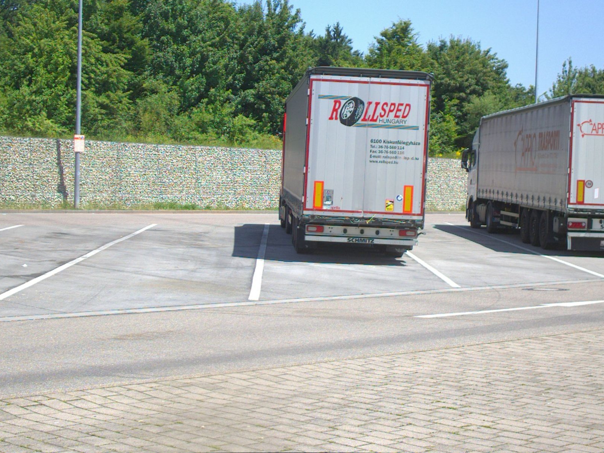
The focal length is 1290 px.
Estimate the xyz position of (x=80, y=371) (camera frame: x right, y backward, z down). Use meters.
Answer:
(-1.83, -10.67, 1.19)

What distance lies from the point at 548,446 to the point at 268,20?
5404 centimetres

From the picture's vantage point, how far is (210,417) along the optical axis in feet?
26.5

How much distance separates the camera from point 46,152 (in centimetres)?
4761

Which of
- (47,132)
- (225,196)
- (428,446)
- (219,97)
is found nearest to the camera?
(428,446)

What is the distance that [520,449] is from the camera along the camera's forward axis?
24.3 ft

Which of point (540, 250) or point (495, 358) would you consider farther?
point (540, 250)

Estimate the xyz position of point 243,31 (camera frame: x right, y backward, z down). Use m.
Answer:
(-2.68, -59.49, -8.92)

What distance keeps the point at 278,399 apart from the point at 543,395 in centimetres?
196

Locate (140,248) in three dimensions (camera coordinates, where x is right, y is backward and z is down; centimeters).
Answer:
(-352, -2829, 48)

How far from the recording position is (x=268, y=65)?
59691mm

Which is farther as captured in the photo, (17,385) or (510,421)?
(17,385)

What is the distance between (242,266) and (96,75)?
1145 inches

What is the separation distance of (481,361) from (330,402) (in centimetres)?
256

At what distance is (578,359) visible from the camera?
11.4 metres

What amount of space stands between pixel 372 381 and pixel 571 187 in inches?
949

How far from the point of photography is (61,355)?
1204cm

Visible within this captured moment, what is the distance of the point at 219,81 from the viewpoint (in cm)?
5740

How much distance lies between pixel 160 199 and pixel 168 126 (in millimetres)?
3503

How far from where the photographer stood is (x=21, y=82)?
2032 inches

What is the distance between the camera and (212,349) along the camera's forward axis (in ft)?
41.3

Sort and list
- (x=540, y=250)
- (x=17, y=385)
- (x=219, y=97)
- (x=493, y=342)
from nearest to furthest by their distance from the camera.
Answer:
(x=17, y=385)
(x=493, y=342)
(x=540, y=250)
(x=219, y=97)

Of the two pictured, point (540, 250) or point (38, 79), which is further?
point (38, 79)
